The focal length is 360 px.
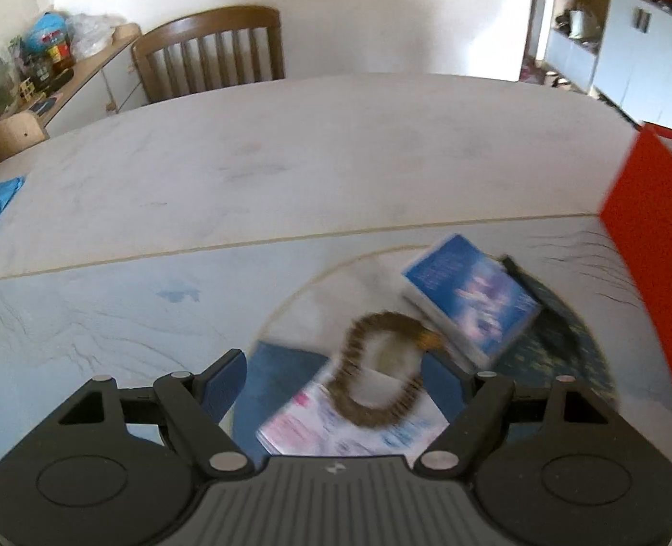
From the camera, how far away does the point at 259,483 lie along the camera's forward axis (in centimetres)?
5.4

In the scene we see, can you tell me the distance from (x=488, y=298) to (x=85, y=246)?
342 mm

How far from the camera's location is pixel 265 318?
0.233 m

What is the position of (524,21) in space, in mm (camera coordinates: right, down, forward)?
(652, -867, 892)

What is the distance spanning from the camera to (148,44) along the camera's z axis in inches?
30.90

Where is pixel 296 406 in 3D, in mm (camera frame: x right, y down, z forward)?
(-22, 75, 192)

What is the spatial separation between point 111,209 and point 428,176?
312mm

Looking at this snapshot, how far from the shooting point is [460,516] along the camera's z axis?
4.4cm

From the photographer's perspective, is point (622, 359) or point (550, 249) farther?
point (550, 249)

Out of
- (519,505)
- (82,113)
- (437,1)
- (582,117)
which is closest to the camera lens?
(519,505)

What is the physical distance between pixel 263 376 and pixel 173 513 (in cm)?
16.8

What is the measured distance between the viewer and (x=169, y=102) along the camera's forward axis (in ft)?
1.461

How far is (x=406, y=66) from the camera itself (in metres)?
1.056

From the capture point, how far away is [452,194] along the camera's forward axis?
0.294 meters

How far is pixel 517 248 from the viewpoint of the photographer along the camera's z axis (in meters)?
0.257

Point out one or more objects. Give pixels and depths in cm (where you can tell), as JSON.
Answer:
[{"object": "bead bracelet", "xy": [377, 372]}, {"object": "pink-printed booklet", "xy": [350, 429], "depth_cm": 18.3}, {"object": "blue booklet", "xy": [473, 295], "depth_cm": 20.1}]

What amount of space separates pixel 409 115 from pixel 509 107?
5.73 inches

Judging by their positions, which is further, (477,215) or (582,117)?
(582,117)
